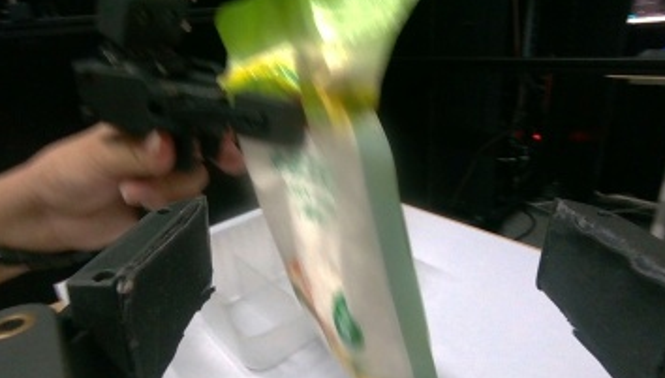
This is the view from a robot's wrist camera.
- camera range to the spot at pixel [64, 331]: 5.9 centimetres.
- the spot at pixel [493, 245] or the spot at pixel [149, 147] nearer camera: The spot at pixel [149, 147].
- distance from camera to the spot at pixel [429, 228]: 62.2 centimetres.
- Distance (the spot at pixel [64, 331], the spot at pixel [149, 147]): 17.4 centimetres.
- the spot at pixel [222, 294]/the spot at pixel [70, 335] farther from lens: The spot at pixel [222, 294].
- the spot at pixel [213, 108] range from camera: 20.2 centimetres.
